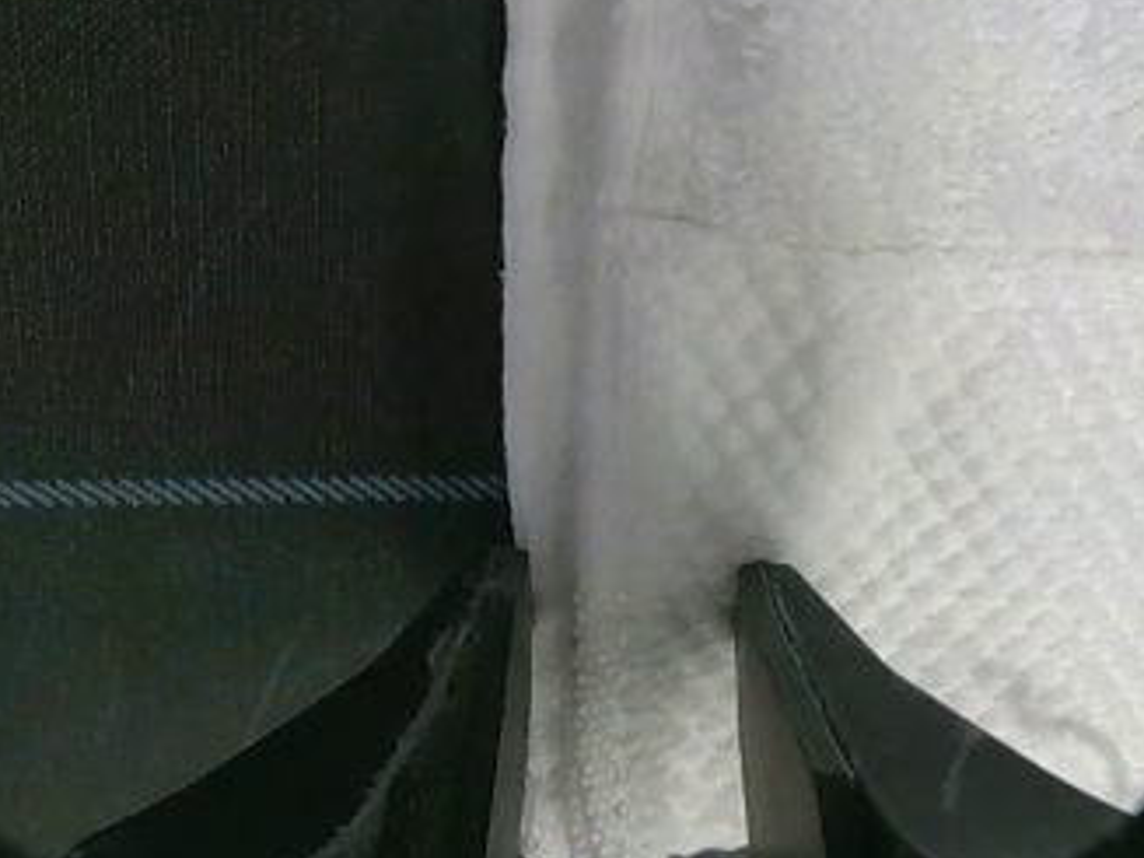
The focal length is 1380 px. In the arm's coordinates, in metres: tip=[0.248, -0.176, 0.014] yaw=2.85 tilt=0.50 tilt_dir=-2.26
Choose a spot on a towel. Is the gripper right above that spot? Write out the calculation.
Towel: at (1142, 169)
Going straight down, the gripper lands at: (630, 599)
Offset right in the image ~ 0.050 m
Offset up in the image ~ 0.047 m
Image right, in the arm's axes = (cos(yaw), sin(yaw)) = (cos(2.85), sin(2.85)) = (-0.958, 0.287)
Image up, in the arm's axes = (-sin(yaw), cos(yaw)) = (-0.287, -0.958)
Move = offset right * image right + offset up * image up = 0.050 * (-0.958, 0.287) + 0.047 * (-0.287, -0.958) = (-0.061, -0.031) m
Goal = tip + move = (0.248, -0.176) + (-0.061, -0.031) = (0.187, -0.207) m
Length of the move = sqrt((-0.061)**2 + (-0.031)**2) = 0.068 m
Lined up (within 0.02 m)? 0.068 >= 0.02, so no
